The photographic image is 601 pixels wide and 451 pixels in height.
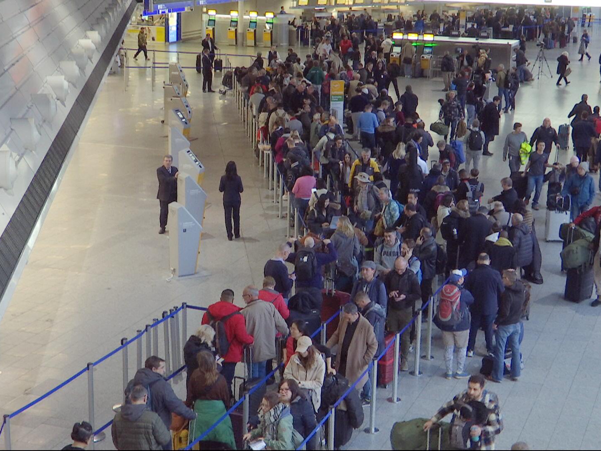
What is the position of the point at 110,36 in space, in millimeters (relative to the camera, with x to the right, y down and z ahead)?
(-4239, -4222, 21381)

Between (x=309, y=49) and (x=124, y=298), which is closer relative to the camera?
(x=124, y=298)

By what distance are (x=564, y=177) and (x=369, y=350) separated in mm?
7177

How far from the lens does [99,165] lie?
20.2 m

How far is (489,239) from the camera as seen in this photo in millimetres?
11786

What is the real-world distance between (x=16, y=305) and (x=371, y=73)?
59.1 feet

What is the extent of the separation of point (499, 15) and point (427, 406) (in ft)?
135

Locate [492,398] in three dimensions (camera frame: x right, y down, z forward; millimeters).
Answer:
(1443, 1299, 7126)

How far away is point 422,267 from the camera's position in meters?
11.3

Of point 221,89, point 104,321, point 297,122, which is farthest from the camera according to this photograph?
point 221,89

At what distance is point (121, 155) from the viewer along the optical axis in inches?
834

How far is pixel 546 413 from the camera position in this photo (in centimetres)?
915

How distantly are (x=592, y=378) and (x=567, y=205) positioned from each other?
4928mm

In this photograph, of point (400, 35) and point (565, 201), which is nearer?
point (565, 201)

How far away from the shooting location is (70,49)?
14.9 m

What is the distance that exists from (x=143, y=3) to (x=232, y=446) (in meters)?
24.5

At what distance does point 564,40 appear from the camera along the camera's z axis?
43685 mm

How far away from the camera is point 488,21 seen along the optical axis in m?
46.5

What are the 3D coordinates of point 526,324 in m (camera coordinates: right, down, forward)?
(2.74, 1.20, 11.52)

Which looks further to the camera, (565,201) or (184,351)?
(565,201)

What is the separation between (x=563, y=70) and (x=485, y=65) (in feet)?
9.60

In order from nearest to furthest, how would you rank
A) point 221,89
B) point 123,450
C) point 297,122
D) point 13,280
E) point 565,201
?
point 123,450, point 13,280, point 565,201, point 297,122, point 221,89

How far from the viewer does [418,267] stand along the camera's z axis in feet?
35.2
